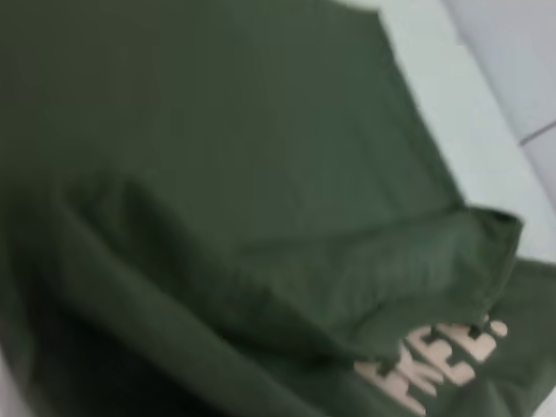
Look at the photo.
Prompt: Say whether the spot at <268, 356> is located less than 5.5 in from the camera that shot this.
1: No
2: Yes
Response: 1

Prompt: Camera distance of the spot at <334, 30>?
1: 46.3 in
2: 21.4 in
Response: 2

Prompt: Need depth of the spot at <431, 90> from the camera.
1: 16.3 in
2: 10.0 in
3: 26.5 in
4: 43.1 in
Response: 3

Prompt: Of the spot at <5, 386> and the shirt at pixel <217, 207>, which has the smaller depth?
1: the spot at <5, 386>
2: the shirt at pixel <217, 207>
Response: 1

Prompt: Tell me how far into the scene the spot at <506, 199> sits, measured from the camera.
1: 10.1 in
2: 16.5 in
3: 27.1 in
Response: 3

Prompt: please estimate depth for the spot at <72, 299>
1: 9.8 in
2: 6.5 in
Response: 1

